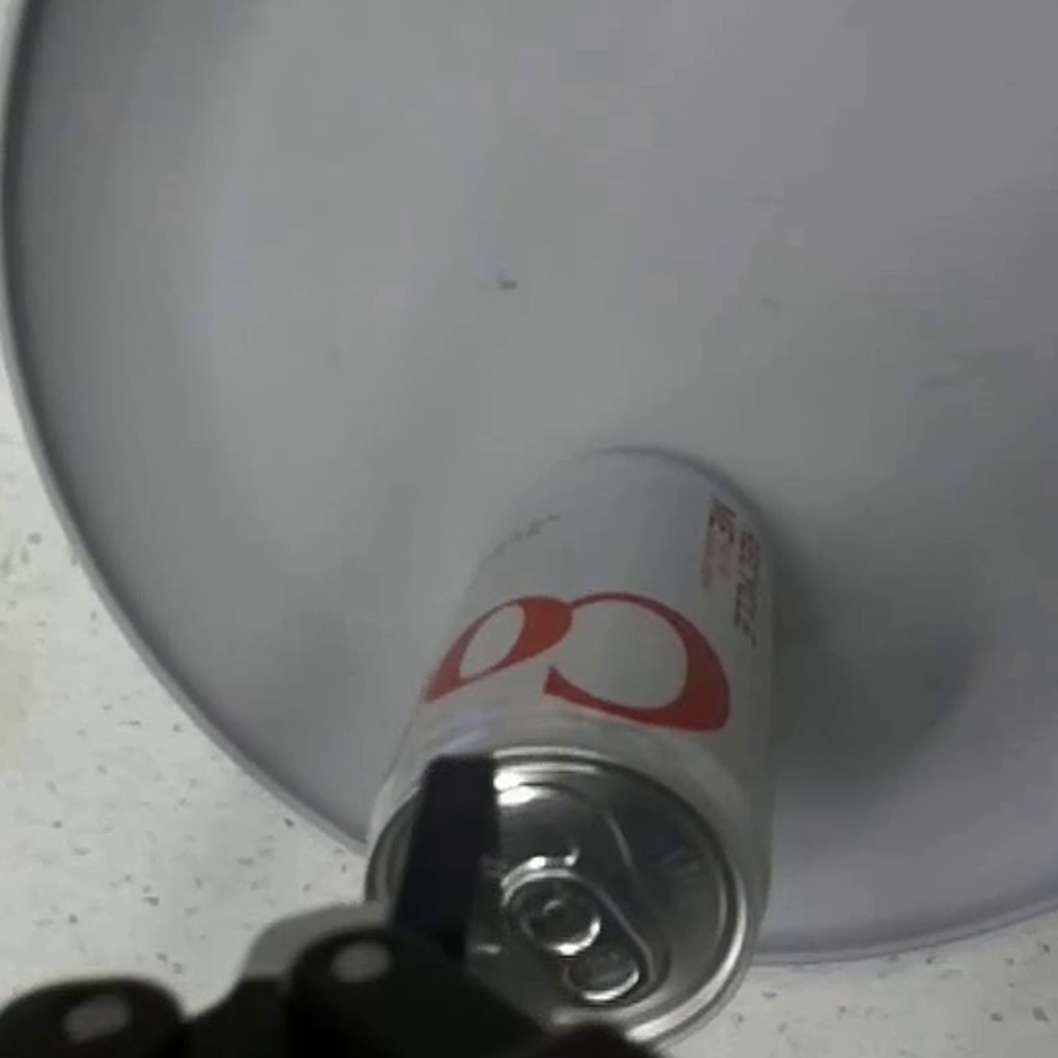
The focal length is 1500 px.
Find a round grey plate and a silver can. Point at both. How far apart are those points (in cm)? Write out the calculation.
Round grey plate: at (993, 222), depth ≈ 25.4 cm
Silver can: at (602, 672), depth ≈ 20.3 cm
Offset across the image ≈ 10.0 cm
Depth offset = 25.4 − 20.3 = 5.1 cm
Total distance = √(offset across the image² + depth offset²) = √(10.0² + 5.1²) = 11.2 cm
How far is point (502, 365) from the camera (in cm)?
27.3
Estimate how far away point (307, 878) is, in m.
0.331
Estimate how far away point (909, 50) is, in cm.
24.3
